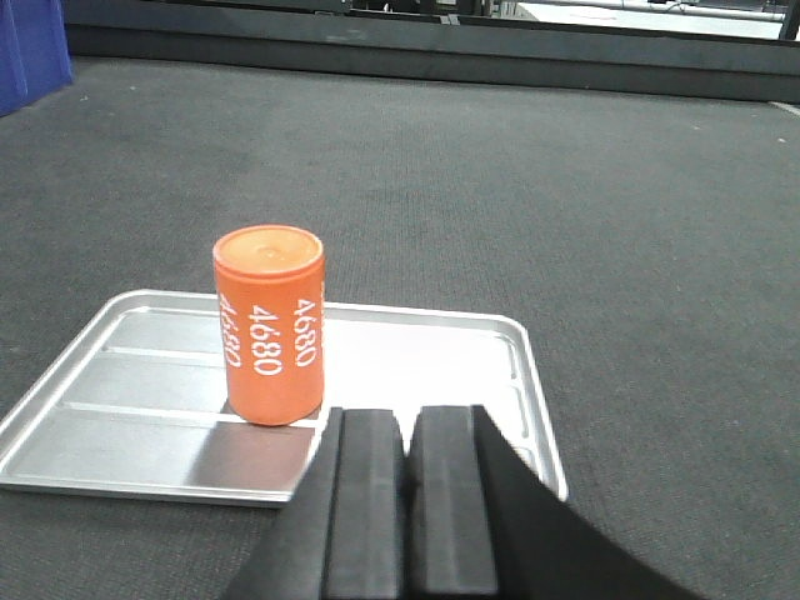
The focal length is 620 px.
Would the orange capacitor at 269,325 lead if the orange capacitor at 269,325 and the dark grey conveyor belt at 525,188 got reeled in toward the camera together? yes
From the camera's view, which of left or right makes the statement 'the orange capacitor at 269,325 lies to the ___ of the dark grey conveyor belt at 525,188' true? left
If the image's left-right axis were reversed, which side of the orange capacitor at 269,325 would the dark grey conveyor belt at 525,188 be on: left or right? left
